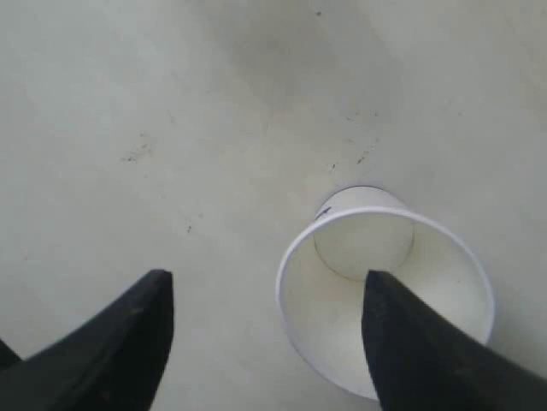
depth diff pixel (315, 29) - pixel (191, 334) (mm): -46
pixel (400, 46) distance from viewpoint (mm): 208
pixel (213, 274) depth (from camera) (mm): 247
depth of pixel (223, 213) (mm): 238
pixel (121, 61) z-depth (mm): 228
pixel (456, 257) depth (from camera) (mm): 160
